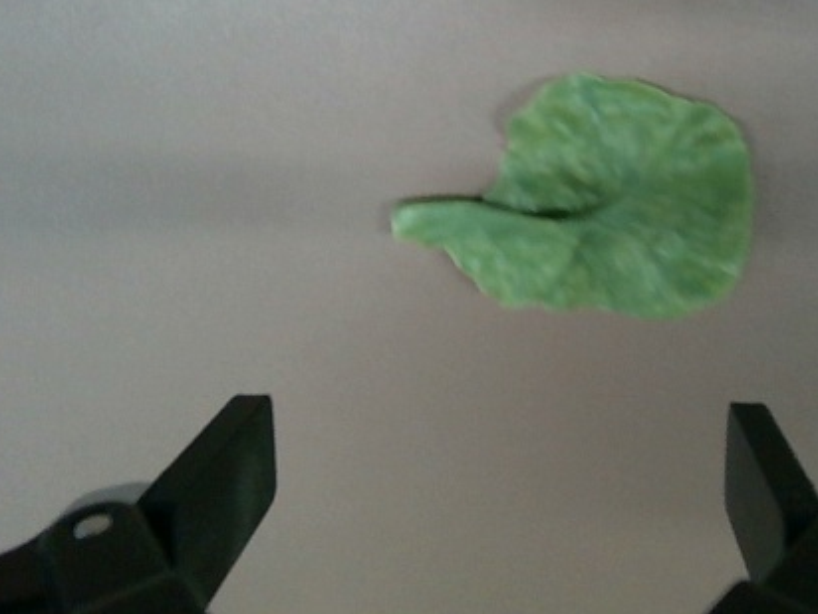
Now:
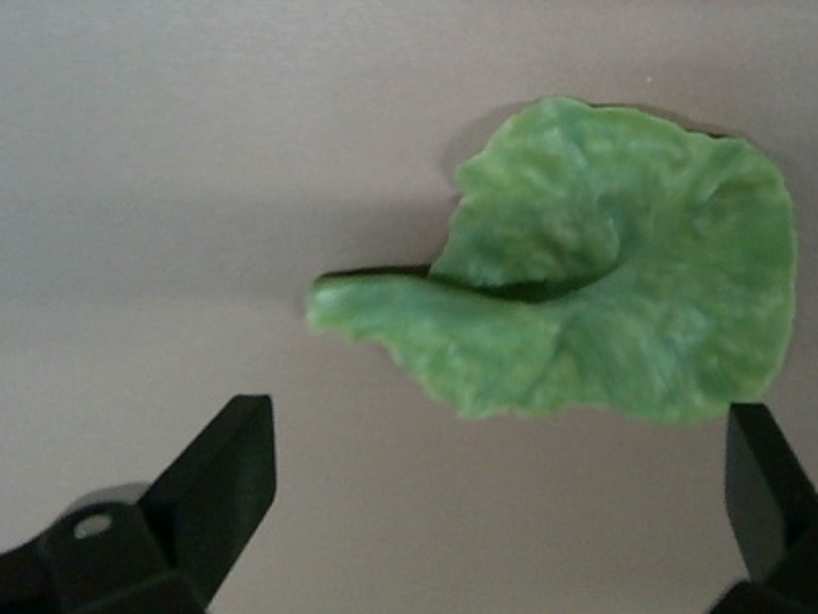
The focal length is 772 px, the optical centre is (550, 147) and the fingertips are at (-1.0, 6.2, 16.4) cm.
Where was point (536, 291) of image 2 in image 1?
[561, 214]
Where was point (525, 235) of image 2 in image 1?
[553, 172]
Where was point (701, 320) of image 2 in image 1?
[680, 241]
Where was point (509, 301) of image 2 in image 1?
[541, 219]
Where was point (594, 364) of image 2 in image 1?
[600, 273]
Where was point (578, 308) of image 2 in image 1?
[591, 227]
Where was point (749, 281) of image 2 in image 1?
[715, 212]
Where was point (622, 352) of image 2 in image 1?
[621, 263]
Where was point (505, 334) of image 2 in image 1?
[537, 245]
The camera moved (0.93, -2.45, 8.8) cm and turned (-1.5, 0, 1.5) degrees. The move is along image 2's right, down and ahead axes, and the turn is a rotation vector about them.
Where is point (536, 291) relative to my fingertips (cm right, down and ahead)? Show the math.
Match in image 1: (561, 214)
Lens distortion: small
Corrected for the turn = (561, 214) rotated by (1.5, 0, -1.5) degrees = (562, 193)
Shift in y = 193 - 291 = -98 px
Pixels from centre = 193 - 147 = 46 px
Depth = (focal length × move down - pixels from centre × move ahead) / shift = (772 × (-2.45) - 46 × 8.8) / (-98) = (-1891.4 - 404.8) / (-98) = -2296.2 / (-98) = 23.4 cm
Right of the camera = (x - centre x) × depth / focal length = (536 - 550) × 23.4 / 772 = -0.4 cm
Down from the camera = (y - centre y) × depth / focal length = (291 - 147) × 23.4 / 772 = 4.4 cm
From the fingertips = (right, down, depth) - fingertips = (-0.4, 4.4, 23.4) - (-1.0, 6.2, 16.4) = (0.6, -1.8, 7.0) cm
Between the fingers? no
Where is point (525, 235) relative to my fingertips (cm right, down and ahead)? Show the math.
Match in image 1: (553, 172)
Lens distortion: small
Corrected for the turn = (553, 172) rotated by (1.5, 0, -1.5) degrees = (553, 152)
Shift in y = 152 - 235 = -83 px
Pixels from centre = 152 - 147 = 5 px
Depth = (focal length × move down - pixels from centre × move ahead) / shift = (772 × (-2.45) - 5 × 8.8) / (-83) = (-1891.4 - 44) / (-83) = -1935.4 / (-83) = 23.3 cm
Right of the camera = (x - centre x) × depth / focal length = (525 - 550) × 23.3 / 772 = -0.8 cm
Down from the camera = (y - centre y) × depth / focal length = (235 - 147) × 23.3 / 772 = 2.7 cm
From the fingertips = (right, down, depth) - fingertips = (-0.8, 2.7, 23.3) - (-1.0, 6.2, 16.4) = (0.2, -3.5, 6.9) cm
Between the fingers? no
